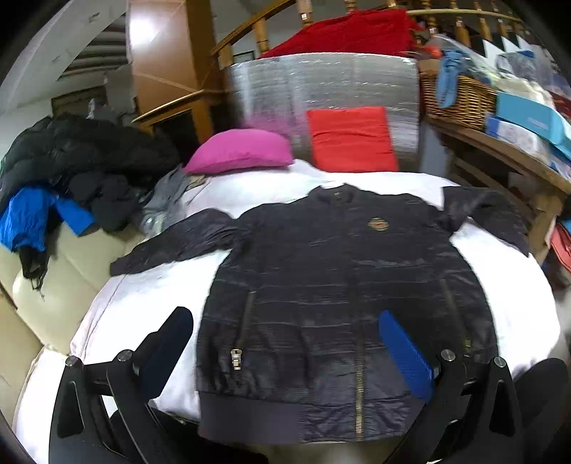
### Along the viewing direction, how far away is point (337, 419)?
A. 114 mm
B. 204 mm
B. 204 mm

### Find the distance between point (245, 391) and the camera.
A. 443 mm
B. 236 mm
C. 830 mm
B. 236 mm

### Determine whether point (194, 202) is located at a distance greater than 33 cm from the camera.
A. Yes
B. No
A. Yes

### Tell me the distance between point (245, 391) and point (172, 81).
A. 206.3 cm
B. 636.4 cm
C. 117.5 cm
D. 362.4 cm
C. 117.5 cm

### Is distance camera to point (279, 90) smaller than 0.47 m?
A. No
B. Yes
A. No

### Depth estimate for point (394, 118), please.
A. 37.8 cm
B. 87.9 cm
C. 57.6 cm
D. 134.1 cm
B. 87.9 cm

